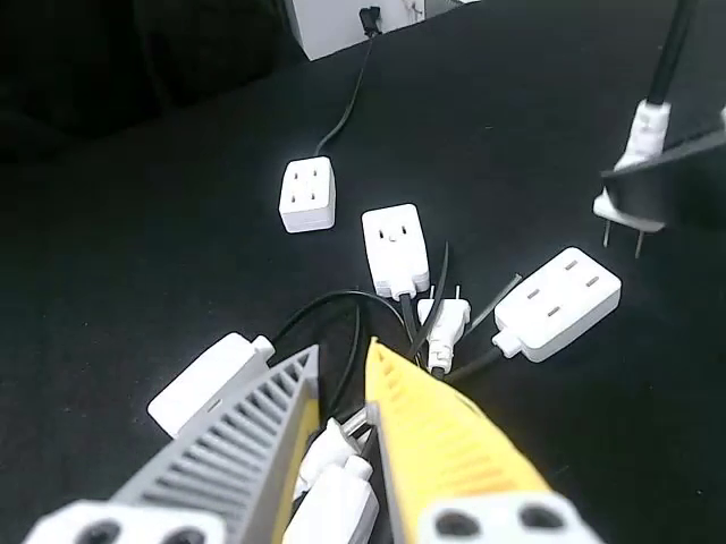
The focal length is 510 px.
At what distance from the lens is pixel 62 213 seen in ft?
1.16

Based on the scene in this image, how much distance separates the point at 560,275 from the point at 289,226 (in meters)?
0.15

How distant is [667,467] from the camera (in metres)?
0.20

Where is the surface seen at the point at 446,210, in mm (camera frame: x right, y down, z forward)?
(55, -32, 297)

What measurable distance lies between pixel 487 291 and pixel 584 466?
89mm

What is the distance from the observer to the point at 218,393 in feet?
0.72

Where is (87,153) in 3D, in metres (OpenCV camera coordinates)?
(-0.201, -0.086, 0.397)

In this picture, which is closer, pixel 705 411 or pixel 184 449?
pixel 184 449

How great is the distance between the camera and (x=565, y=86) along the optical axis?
34.9 centimetres

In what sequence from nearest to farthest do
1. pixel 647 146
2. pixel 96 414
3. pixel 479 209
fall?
pixel 647 146, pixel 96 414, pixel 479 209

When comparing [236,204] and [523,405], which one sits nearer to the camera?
[523,405]

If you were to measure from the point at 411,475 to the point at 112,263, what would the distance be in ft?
0.92

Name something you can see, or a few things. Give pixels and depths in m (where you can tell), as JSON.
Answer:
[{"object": "loose plug", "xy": [445, 323], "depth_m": 0.231}, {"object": "cord", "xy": [396, 243]}, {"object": "white two-prong plug", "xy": [646, 134], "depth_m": 0.165}]

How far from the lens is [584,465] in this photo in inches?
7.88

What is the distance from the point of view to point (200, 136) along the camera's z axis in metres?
0.39

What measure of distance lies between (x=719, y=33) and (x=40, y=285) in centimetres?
48.4

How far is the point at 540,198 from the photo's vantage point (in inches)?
11.41

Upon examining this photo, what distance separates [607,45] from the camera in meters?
0.37
